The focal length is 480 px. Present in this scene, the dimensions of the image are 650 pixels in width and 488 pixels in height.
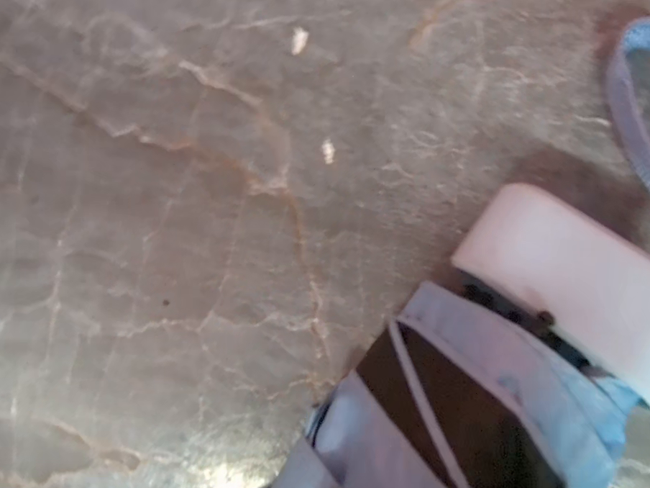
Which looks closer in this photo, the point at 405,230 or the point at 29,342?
the point at 405,230

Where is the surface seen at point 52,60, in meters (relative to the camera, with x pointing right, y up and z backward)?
(-0.073, 0.047, -0.149)

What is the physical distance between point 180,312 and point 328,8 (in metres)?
0.087

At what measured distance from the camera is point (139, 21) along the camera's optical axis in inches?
5.70

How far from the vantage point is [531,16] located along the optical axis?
0.123m

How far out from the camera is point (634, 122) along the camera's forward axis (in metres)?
0.117

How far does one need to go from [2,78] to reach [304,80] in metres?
0.084

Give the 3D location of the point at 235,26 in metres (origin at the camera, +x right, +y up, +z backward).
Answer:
(-0.023, 0.055, -0.139)

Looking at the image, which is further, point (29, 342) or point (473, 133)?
point (29, 342)

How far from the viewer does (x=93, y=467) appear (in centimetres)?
14.4

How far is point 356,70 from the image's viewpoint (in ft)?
0.434

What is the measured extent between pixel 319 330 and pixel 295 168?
4.1 cm

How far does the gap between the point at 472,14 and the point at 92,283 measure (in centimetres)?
12.4

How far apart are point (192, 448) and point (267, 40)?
0.348ft

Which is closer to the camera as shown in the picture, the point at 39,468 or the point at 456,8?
the point at 456,8

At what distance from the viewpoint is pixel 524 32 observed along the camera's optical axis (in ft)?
0.406

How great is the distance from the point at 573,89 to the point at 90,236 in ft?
0.448

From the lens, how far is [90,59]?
147 mm

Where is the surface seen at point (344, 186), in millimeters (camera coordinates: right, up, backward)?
(6, 15, -132)

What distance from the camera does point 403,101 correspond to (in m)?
0.130

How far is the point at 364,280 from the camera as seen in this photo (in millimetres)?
131
